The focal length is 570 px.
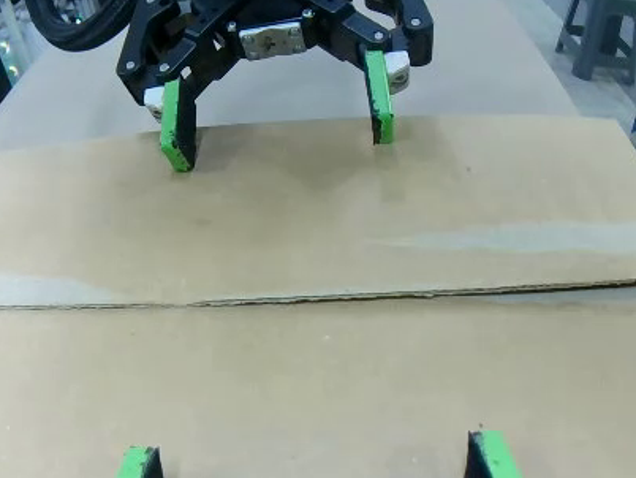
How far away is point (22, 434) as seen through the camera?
0.163m

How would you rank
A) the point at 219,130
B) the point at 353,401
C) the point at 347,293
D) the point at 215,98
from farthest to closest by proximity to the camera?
1. the point at 215,98
2. the point at 219,130
3. the point at 347,293
4. the point at 353,401

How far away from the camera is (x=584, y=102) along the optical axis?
202.9 centimetres

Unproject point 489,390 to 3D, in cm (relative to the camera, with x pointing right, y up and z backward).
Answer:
(5.5, -4.7, -17.1)

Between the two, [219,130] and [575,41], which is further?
[575,41]

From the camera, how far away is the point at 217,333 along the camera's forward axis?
0.192 metres

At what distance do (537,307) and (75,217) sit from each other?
19.5 centimetres

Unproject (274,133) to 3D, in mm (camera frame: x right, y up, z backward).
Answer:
(-21, 52, -277)

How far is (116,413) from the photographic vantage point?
0.556 feet

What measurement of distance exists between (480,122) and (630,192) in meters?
0.082

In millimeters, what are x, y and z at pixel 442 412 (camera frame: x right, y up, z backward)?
(38, -52, -166)

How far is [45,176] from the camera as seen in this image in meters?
0.265

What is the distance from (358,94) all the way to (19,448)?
0.419 m

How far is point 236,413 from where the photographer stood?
169 mm

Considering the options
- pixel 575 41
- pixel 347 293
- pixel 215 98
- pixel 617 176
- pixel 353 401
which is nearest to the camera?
pixel 353 401

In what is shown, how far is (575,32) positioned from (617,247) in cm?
253.2

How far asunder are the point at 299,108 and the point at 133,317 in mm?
330

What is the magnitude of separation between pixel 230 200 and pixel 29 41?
2.136 m

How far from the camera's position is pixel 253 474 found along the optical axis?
153 mm

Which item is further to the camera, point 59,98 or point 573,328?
point 59,98

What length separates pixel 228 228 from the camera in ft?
0.752

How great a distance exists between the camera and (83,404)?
0.563ft
